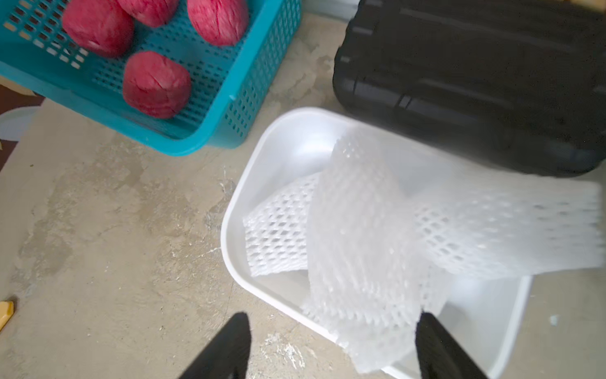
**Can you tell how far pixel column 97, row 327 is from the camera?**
35.3 cm.

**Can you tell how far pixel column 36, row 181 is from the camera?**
42.3 cm.

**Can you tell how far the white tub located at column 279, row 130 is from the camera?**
27.1 cm.

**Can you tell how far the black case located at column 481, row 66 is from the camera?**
22.3 cm.

